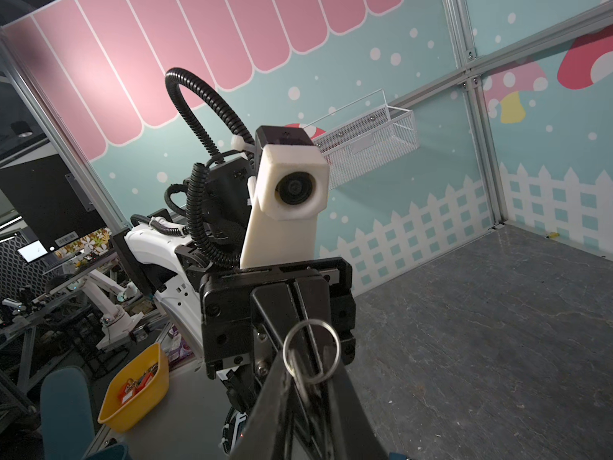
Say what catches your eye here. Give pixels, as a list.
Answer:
- yellow bin [138, 394]

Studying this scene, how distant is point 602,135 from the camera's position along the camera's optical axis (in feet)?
1.544

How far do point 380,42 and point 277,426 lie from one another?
0.800 m

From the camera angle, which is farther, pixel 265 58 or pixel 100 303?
pixel 100 303

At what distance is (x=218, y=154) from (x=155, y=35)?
0.605m

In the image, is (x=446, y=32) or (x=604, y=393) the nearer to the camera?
(x=604, y=393)

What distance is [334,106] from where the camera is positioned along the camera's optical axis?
2.244 feet

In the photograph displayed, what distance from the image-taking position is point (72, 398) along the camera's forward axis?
1.183 metres

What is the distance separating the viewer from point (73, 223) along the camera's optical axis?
0.776 meters

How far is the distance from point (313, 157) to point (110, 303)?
4.711 ft

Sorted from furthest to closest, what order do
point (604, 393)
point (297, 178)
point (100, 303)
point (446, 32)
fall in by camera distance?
point (100, 303), point (446, 32), point (604, 393), point (297, 178)

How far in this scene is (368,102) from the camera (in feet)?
2.248

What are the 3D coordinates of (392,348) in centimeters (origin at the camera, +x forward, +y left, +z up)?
(55.9, -18.6, -23.6)

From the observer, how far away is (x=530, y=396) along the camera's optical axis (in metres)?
0.385

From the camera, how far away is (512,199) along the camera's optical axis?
0.738m

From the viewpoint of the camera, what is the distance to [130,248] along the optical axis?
1.330 feet

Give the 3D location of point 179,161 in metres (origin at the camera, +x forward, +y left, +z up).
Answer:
(0.686, 0.339, 0.173)

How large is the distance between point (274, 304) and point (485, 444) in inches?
16.65
